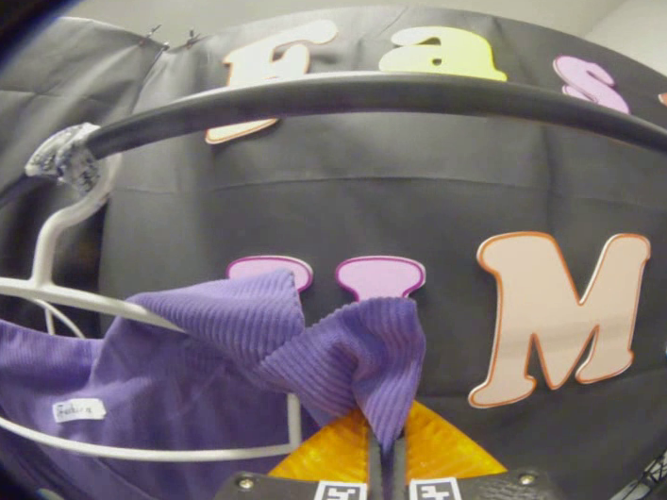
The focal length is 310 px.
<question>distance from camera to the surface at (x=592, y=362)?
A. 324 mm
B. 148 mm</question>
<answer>A.</answer>
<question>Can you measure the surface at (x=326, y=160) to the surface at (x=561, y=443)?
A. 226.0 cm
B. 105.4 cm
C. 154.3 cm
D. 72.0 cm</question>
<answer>D.</answer>
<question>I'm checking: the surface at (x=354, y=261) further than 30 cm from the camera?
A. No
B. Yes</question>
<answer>B.</answer>
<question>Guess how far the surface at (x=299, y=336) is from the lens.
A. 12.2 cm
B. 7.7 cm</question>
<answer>A.</answer>
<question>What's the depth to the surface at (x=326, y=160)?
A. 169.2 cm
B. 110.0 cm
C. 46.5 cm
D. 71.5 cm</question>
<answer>C.</answer>
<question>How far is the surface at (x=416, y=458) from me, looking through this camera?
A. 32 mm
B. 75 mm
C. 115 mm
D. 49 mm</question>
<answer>B.</answer>
